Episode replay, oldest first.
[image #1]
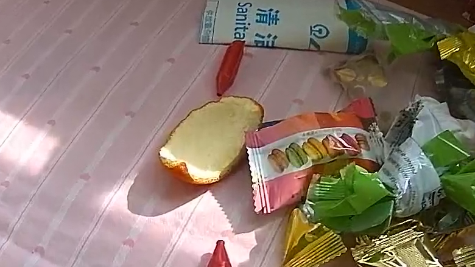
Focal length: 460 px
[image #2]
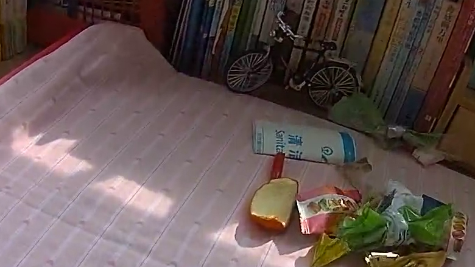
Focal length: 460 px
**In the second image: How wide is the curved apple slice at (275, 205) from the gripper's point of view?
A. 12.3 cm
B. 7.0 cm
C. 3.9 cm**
C

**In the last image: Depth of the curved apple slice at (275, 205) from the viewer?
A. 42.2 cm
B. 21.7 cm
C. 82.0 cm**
A

